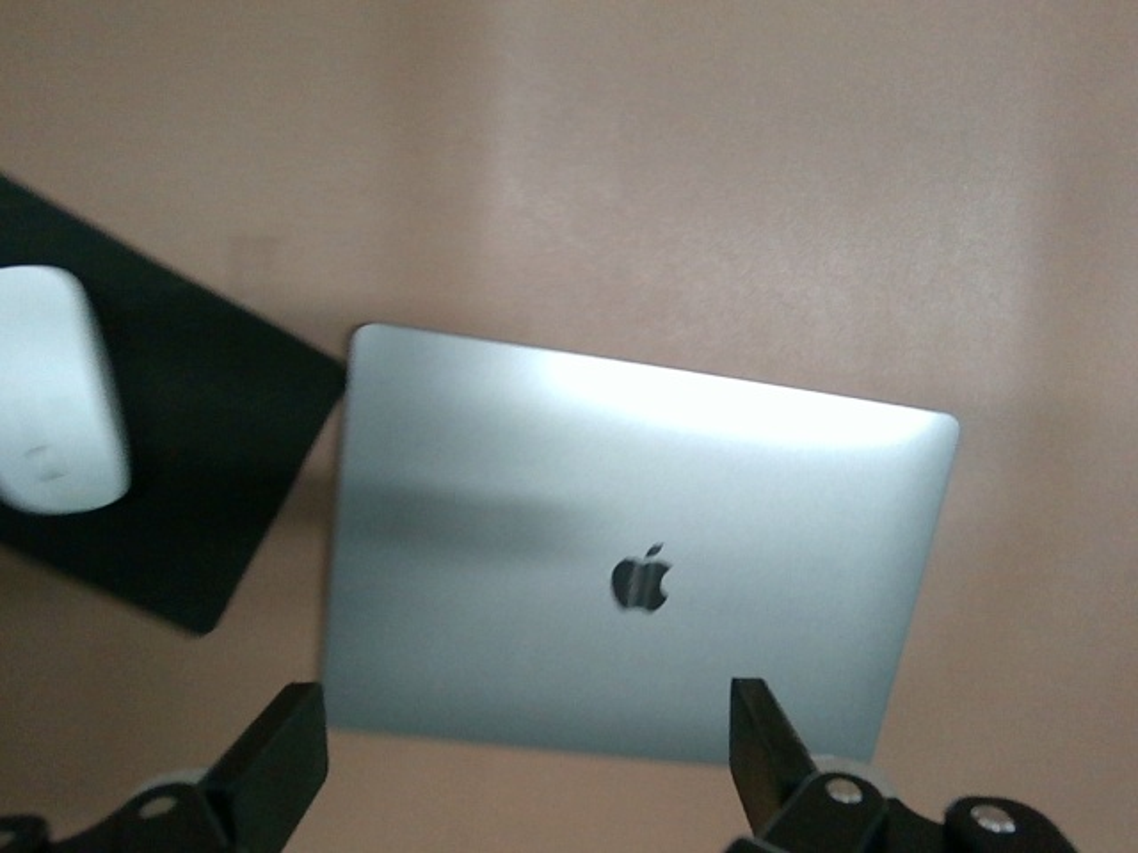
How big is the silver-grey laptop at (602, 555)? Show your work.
Real size: about 30.4 cm
Edge pixels: (336, 522), (917, 595)
Size in the image = sqrt((917 - 336)^2 + (595 - 522)^2) = 586 px
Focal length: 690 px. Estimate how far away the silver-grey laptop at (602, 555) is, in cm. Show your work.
Depth = focal length * real size / size in the image = 690 * 30.4 / 586 = 35.8 cm
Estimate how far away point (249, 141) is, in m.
0.302
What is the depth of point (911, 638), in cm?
37.8
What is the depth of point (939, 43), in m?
0.317
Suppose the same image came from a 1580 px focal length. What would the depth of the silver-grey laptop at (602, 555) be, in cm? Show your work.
Depth = focal length * real size / size in the image = 1580 * 30.4 / 586 = 82.0 cm
